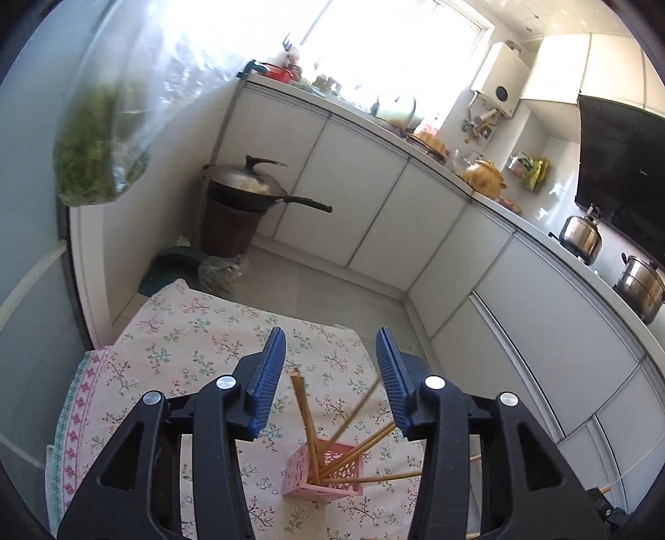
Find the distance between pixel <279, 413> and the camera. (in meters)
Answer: 0.372 meters
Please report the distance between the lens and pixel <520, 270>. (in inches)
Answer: 30.7 inches
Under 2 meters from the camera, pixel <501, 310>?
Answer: Yes
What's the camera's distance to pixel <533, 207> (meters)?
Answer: 1.280 meters
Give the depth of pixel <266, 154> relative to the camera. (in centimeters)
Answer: 101.2 centimeters
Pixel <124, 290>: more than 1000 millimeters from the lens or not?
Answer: No
